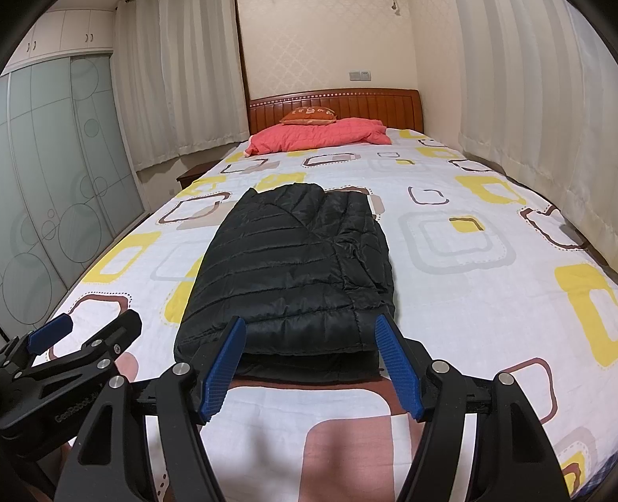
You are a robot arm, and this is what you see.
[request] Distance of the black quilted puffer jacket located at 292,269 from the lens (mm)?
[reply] 263 mm
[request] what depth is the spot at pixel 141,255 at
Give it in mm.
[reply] 530 mm
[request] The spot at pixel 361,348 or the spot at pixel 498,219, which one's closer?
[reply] the spot at pixel 361,348
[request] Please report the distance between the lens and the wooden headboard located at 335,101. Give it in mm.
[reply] 1593 mm
